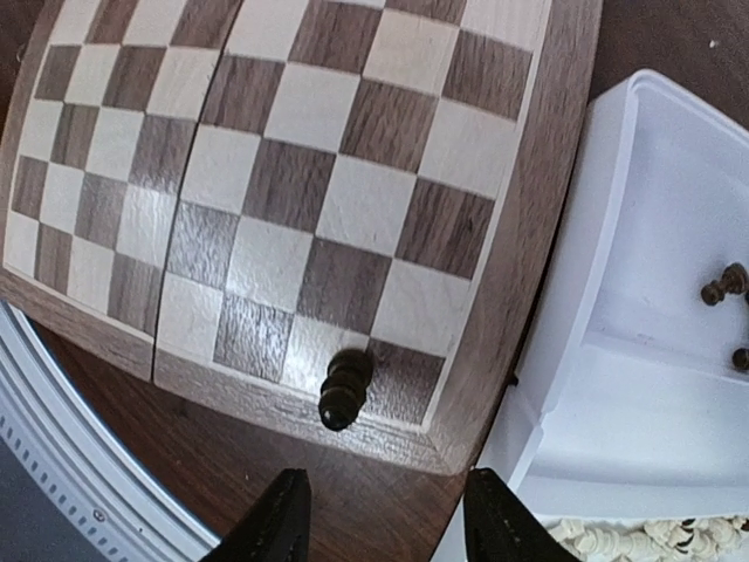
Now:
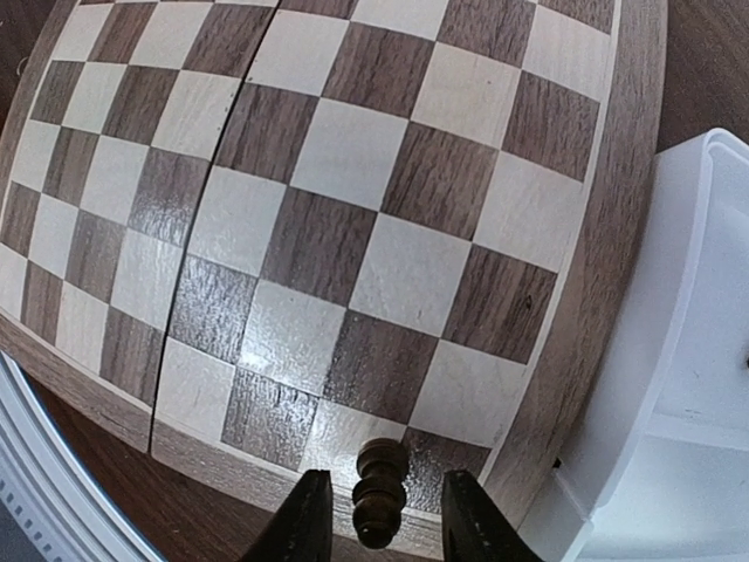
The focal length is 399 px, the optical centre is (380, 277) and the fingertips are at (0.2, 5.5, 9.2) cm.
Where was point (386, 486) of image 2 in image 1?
[348, 381]
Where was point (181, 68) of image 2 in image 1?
[169, 45]
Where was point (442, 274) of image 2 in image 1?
[393, 203]
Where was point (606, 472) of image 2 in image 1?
[550, 378]
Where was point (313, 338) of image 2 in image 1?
[286, 263]
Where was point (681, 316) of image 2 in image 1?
[609, 236]
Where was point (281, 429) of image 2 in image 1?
[263, 345]
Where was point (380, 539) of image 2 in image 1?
[340, 421]
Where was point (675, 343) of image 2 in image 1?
[605, 260]
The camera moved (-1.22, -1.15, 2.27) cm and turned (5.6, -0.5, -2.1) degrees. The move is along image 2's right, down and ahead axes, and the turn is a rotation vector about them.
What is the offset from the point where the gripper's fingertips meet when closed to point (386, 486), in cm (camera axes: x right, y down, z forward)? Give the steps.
Match in image 1: (348, 381)
Lens distortion: too large to triangulate
Depth ≈ 9.5 cm
Right of the camera ≈ 0.2 cm
Down from the camera ≈ 5.5 cm
Offset = (right, down, depth) - fingertips = (0.2, 5.5, 9.5) - (0.2, 5.5, 9.2) = (0.0, 0.0, 0.3) cm
Between the fingers? yes
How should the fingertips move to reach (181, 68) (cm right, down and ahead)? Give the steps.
Match in image 1: (169, 45)
Lens distortion: too large to triangulate
Depth ≈ 12.0 cm
Right of the camera ≈ -7.3 cm
Down from the camera ≈ -7.7 cm
Offset = (right, down, depth) - fingertips = (-7.3, -7.7, 12.0) - (0.2, 5.5, 9.2) = (-7.5, -13.2, 2.8) cm
Between the fingers? no
